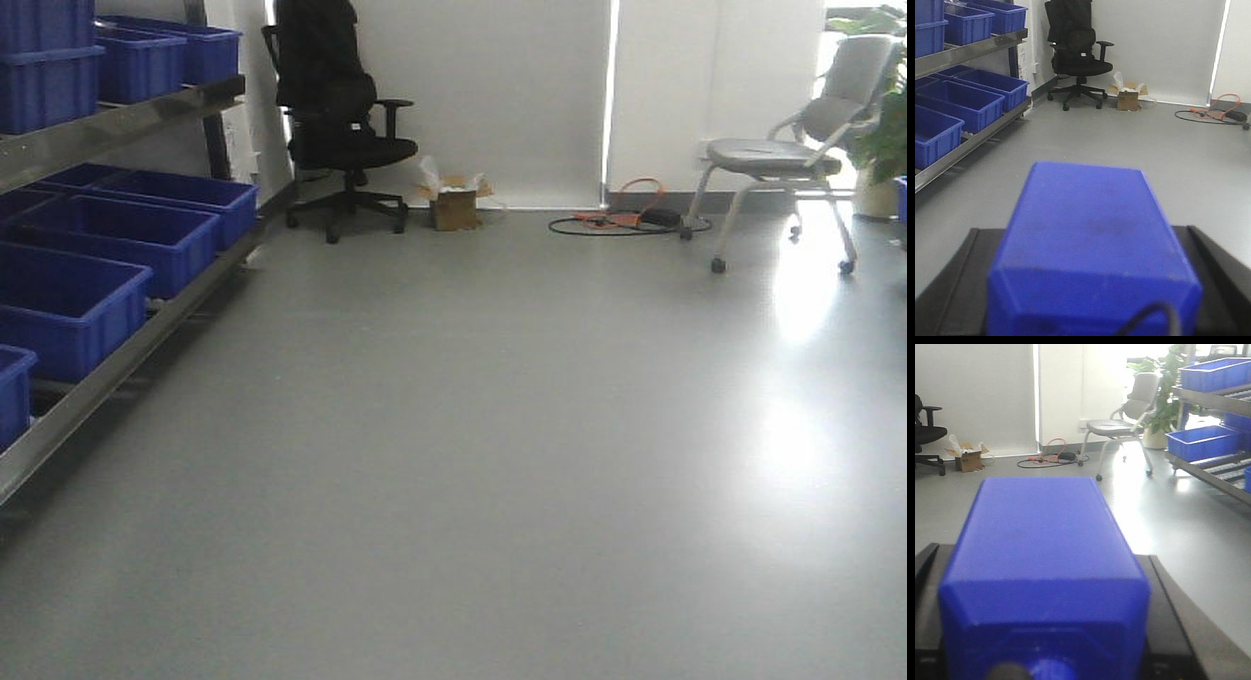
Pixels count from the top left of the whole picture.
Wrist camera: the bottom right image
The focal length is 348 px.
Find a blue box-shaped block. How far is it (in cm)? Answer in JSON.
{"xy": [1042, 557], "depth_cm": 7.8}
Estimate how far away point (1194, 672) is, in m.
0.07
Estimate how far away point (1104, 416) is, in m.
3.60
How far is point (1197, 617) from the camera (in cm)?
8.1
